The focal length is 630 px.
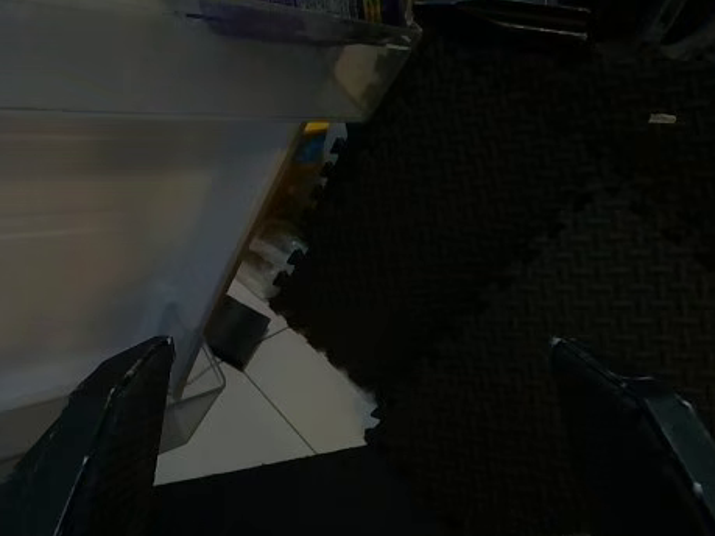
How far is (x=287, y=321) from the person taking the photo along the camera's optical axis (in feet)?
3.613

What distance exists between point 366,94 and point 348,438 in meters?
0.712

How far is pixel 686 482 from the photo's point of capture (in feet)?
0.252

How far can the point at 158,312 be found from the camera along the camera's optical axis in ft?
1.628

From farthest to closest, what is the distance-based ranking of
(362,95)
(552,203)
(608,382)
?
(552,203)
(362,95)
(608,382)

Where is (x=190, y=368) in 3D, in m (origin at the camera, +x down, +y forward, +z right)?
(0.085, 0.514, -0.140)

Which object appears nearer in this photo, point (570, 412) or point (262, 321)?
point (570, 412)

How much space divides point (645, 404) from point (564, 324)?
0.884 meters

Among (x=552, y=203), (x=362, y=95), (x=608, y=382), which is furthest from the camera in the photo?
(x=552, y=203)

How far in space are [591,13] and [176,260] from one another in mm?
318

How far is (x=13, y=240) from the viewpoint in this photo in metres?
0.346

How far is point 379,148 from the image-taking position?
1038 mm

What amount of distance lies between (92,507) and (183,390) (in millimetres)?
465

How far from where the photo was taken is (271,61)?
0.996 feet

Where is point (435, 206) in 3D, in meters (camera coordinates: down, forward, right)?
(-0.098, 1.014, 0.124)

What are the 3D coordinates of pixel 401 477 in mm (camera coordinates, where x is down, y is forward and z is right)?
(327, 968, 68)

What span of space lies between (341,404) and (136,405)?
3.082 ft

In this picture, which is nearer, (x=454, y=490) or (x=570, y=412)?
(x=570, y=412)

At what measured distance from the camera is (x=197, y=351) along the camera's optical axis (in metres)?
0.512

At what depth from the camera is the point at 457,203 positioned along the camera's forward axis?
1.001 m

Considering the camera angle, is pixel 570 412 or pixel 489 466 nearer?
pixel 570 412

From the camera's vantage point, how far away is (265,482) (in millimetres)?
853

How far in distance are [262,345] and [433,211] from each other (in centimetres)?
35.2
